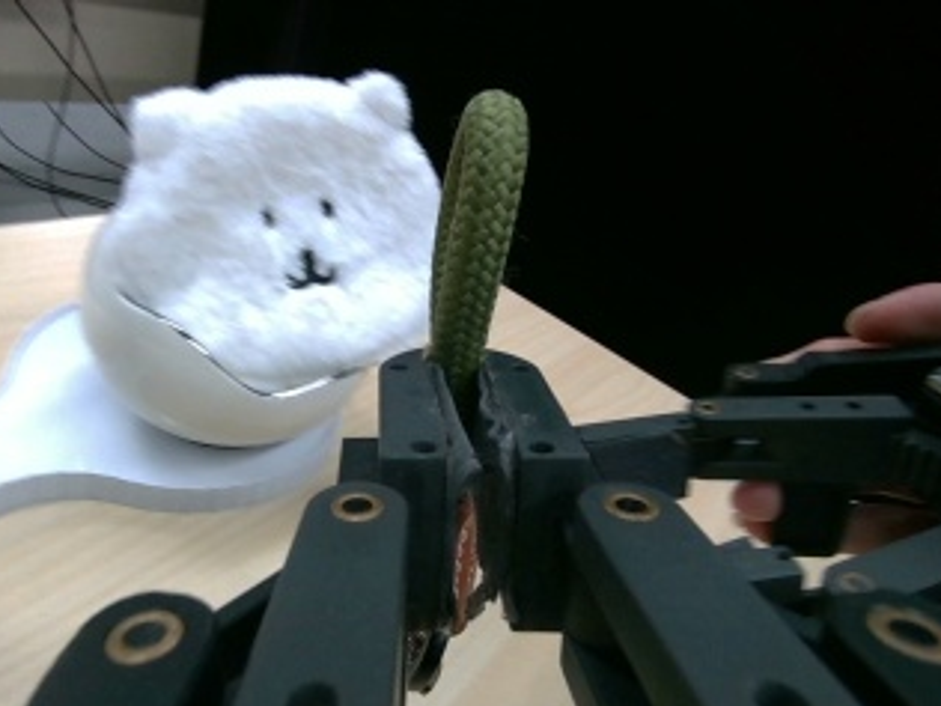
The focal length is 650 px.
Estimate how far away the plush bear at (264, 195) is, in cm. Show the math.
Physical size ≈ 12.7 cm
Opposite edges: (261, 75), (269, 391)
Size in the image = √((269 - 261)² + (391 - 75)²) = 316 px
Distance from the camera = focal length · physical size / size in the image = 650 · 12.7 / 316 = 26.1 cm
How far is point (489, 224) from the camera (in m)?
0.093
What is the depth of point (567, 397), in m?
0.454
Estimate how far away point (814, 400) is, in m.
0.165
